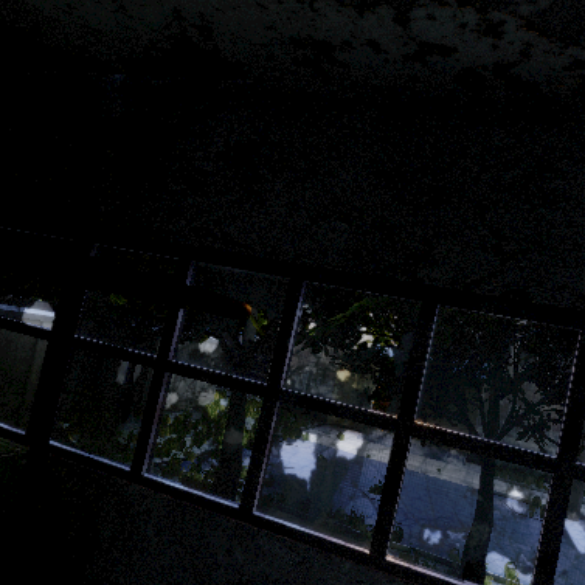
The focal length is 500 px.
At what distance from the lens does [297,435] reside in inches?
863

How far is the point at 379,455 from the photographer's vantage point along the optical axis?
21.8m

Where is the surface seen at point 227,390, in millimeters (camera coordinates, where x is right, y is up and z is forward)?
(-4034, -6625, 33109)

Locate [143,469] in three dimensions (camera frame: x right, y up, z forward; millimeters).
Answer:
(-1476, -1835, 5180)

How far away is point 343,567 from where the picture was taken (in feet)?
13.6

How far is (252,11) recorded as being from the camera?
424 centimetres

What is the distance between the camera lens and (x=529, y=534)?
14190 mm

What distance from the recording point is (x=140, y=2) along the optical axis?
4.57m

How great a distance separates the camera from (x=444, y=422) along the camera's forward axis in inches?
987

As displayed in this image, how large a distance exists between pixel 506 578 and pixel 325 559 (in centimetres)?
893

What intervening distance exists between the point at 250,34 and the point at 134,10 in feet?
3.42

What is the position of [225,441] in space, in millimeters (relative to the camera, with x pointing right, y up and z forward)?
(-1434, -3455, 11375)

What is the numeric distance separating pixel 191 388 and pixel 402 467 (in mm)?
21002

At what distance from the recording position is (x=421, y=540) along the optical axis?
40.0 feet

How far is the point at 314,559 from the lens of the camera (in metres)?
4.26
